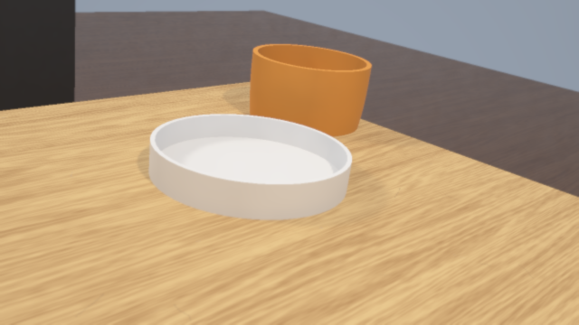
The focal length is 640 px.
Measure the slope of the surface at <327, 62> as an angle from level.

89 deg

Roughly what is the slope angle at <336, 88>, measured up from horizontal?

89 deg

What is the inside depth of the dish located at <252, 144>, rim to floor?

15 millimeters

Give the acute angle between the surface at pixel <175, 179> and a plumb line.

1 deg

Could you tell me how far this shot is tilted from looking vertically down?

70 deg

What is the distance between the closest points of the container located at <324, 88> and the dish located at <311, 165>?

34 millimeters

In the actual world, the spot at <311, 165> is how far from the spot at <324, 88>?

77 millimeters

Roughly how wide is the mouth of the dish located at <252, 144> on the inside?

109 millimeters

